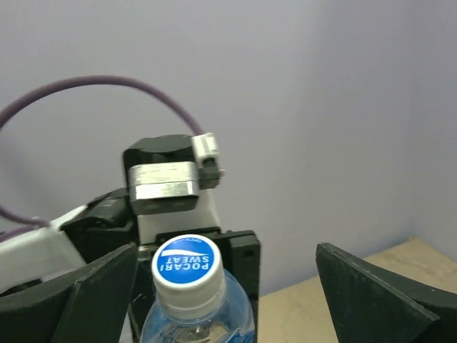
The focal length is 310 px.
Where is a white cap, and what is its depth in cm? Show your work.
Pixel: (187, 269)
Edge pixels: (181, 235), (195, 318)
Apparent span = sqrt((195 - 181)**2 + (318 - 235)**2) = 84 px
Real span ~ 3.6 cm
Distance from the camera = focal length * real span / apparent span = 310 * 3.6 / 84 = 13.3 cm
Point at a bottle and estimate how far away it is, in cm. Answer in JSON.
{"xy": [200, 314], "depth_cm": 13.4}
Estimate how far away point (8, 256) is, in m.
0.357
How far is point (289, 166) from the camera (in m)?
0.759
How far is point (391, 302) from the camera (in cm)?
7.9
